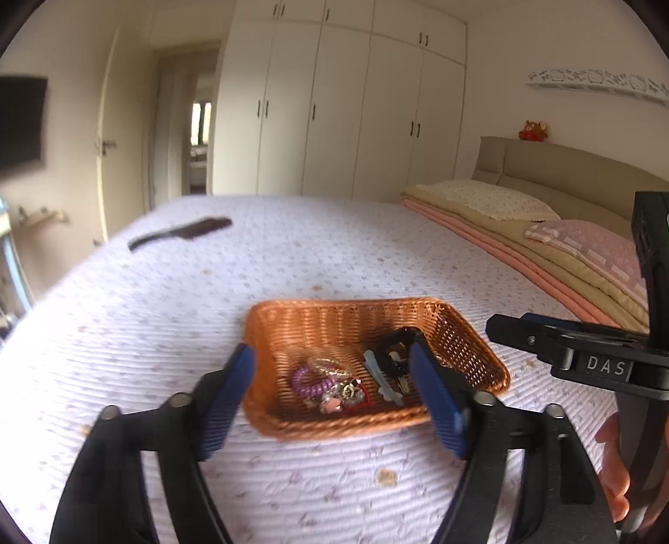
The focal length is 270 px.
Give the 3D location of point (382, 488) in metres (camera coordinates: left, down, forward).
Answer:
(-0.044, 0.195, 0.179)

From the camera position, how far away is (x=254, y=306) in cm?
31.1

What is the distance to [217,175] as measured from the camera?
182.3 centimetres

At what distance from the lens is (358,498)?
0.169 m

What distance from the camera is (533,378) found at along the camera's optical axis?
12.44 inches

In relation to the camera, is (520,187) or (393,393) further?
(520,187)

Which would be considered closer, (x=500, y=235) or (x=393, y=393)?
(x=393, y=393)

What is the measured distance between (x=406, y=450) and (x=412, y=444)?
1.2 centimetres

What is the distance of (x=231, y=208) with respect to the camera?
1.023 metres

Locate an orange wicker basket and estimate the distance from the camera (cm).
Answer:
(460,338), 33.1 cm

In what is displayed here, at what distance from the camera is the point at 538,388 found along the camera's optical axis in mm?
294

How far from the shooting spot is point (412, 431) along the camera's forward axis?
243 millimetres

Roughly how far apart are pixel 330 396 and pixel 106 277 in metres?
0.535

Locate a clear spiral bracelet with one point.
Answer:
(327, 364)

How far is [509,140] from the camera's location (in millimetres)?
1320

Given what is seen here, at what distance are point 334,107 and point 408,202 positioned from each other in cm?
100.5

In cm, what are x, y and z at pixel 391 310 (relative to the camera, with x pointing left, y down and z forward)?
(-8.1, 5.4, 37.0)

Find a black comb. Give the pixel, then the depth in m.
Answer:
(180, 234), 0.662 m

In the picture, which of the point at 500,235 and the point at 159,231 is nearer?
the point at 159,231

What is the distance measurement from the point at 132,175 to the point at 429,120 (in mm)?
2794

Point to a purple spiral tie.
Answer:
(310, 381)
